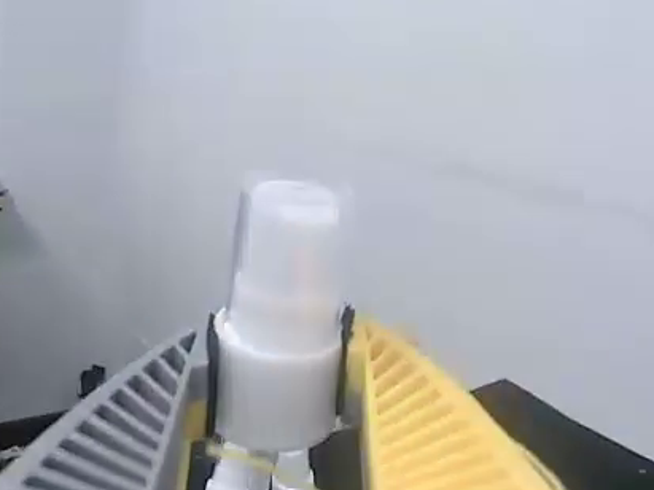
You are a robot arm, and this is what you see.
Guess how far point (110,315) is from the lens. Use a full sentence. Answer: The estimated depth of point (110,315) from the camera is 1.74 m.
Guess how far point (314,101) is from the lens. Use a full sentence. Answer: The estimated depth of point (314,101) from the camera is 1.09 m.
Guess how far point (610,206) is from the lens. Use a full sentence. Answer: The estimated depth of point (610,206) from the camera is 0.74 m.
Guess how far point (139,277) is from the lens. Use a full sentence. Answer: The estimated depth of point (139,277) from the camera is 1.60 m.
Guess how far point (19,395) is from the lens. Use a full sentence. Answer: The estimated depth of point (19,395) from the camera is 1.84 m.
Guess how far point (96,457) is from the lens. Use a full sentence. Answer: The estimated depth of point (96,457) from the camera is 0.09 m.
